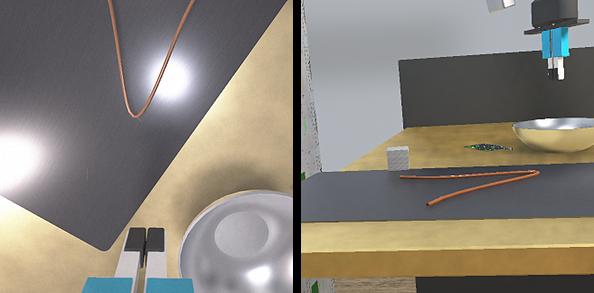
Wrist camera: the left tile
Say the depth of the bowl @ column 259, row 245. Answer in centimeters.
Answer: 26.1 centimeters
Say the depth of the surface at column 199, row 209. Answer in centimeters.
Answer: 26.1 centimeters
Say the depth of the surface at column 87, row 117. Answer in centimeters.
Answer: 24.5 centimeters
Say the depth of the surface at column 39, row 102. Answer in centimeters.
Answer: 24.7 centimeters
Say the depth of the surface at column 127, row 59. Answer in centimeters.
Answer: 22.3 centimeters
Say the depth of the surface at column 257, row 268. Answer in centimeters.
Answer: 26.4 centimeters
